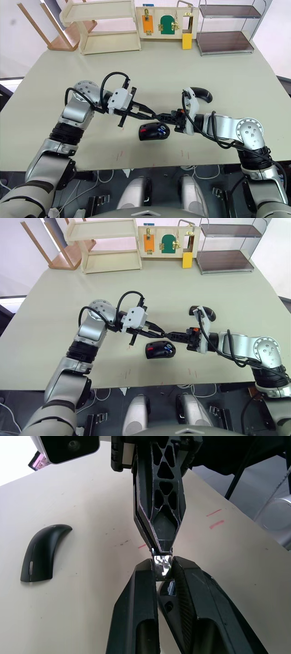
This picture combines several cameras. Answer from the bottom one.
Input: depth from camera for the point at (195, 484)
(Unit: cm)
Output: 28.9 cm.
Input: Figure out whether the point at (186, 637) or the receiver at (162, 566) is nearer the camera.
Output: The point at (186, 637).
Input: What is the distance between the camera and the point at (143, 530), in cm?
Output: 11.1 cm.
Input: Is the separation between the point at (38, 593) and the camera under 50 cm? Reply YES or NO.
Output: YES.
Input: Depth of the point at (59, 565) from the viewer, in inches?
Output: 10.9 in.
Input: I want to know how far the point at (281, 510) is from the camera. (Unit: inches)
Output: 13.3 in.
